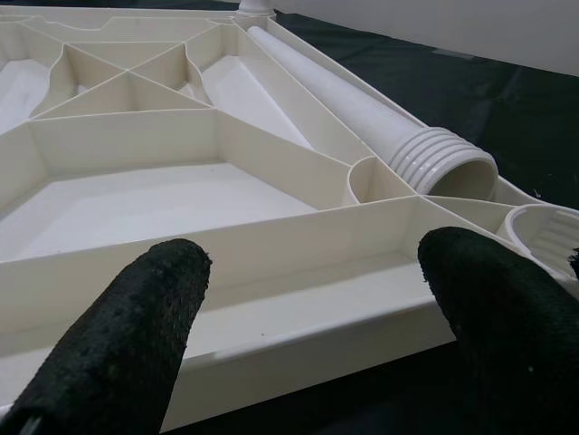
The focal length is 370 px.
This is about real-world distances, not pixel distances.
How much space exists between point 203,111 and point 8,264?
0.154 m

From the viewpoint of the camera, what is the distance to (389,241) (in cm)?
18.8

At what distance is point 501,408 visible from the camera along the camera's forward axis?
0.220 feet

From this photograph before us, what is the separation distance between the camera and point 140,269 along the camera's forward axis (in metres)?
0.075

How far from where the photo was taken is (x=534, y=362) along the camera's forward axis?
0.061 m

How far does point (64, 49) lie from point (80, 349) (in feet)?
1.199

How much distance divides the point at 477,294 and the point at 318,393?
91 mm

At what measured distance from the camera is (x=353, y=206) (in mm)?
170

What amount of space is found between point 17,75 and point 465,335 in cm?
44.0

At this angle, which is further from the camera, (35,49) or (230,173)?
(35,49)

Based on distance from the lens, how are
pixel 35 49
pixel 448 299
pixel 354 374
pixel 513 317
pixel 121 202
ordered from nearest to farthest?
pixel 513 317 → pixel 448 299 → pixel 354 374 → pixel 121 202 → pixel 35 49

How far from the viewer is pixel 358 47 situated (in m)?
0.562

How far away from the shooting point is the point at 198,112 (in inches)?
9.72

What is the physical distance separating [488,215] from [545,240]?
3.1 cm

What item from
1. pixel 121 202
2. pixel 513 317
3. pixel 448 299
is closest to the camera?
pixel 513 317

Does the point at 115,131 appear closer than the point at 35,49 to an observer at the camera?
Yes

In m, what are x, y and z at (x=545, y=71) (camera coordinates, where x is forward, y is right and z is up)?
(0.537, 0.373, 0.213)

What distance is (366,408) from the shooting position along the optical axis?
0.141 metres

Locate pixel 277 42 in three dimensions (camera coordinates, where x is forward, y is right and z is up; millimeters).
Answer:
(426, -18, 203)

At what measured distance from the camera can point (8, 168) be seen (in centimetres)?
20.1

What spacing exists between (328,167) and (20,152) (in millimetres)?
177

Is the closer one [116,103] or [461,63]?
[116,103]

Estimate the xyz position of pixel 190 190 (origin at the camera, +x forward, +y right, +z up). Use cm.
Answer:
(23.5, -6.5, 1.6)
